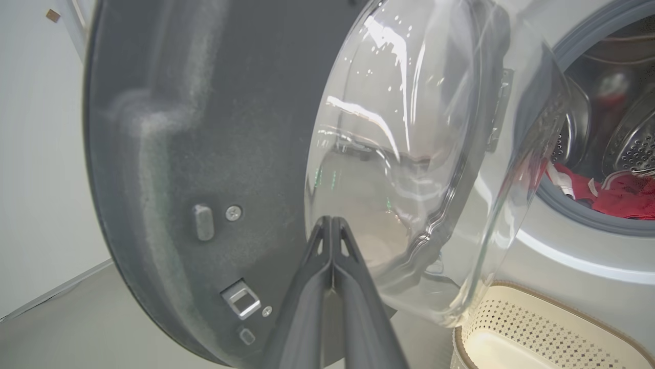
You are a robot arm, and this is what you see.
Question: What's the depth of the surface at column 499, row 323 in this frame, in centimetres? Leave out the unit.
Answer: 49.6

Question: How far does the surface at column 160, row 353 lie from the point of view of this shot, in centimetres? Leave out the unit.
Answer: 44.7

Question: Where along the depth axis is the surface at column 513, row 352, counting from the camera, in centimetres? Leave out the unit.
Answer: 48.2

